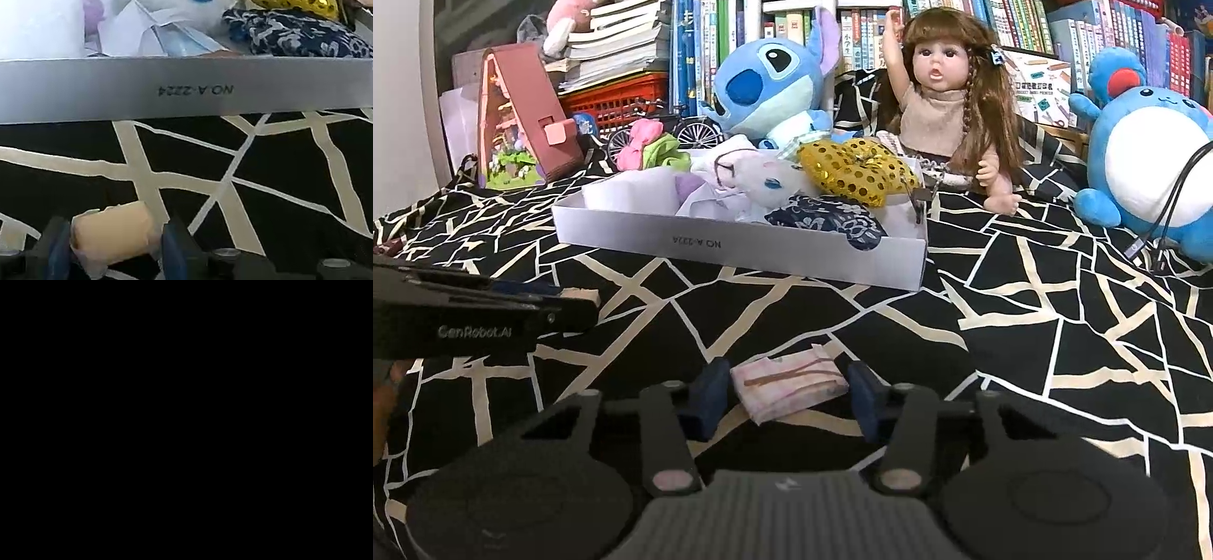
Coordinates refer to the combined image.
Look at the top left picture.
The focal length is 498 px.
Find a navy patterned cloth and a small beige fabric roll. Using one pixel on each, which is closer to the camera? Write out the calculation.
Navy patterned cloth: at (295, 34), depth ≈ 25.5 cm
Small beige fabric roll: at (116, 230), depth ≈ 15.8 cm
Comparison: 15.8 < 25.5
Closer to the camera: small beige fabric roll
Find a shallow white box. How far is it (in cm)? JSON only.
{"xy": [142, 94], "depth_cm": 23.6}
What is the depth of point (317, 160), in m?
0.223
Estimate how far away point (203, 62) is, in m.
0.230
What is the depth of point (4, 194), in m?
0.196
